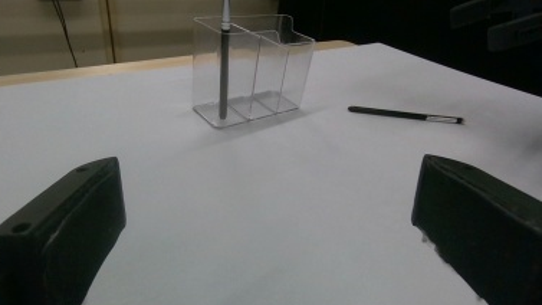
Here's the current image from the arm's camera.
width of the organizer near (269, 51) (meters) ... 0.13
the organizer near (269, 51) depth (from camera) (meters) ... 0.32
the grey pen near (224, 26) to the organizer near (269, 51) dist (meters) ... 0.06
